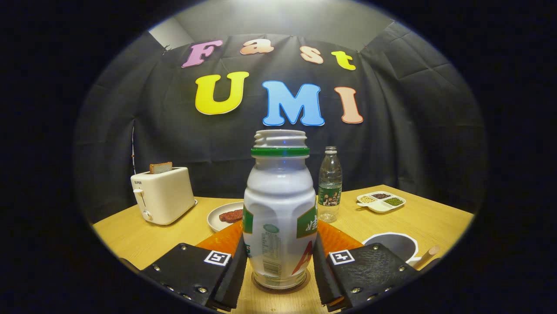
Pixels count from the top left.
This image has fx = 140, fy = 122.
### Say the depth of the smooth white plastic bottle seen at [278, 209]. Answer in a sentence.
Measured from the camera, the smooth white plastic bottle seen at [278, 209] is 7.8 centimeters away.

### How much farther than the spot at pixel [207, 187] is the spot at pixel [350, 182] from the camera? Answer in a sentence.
The spot at pixel [350, 182] is farther from the camera than the spot at pixel [207, 187] by 14.0 centimeters.

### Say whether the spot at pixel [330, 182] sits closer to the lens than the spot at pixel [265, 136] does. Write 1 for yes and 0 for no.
0

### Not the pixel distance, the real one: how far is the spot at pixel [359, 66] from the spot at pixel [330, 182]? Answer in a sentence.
The segment joining the spot at pixel [359, 66] and the spot at pixel [330, 182] has a length of 116.2 centimeters.

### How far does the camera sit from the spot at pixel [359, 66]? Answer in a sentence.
From where the picture was taken, the spot at pixel [359, 66] is about 76.2 centimeters away.

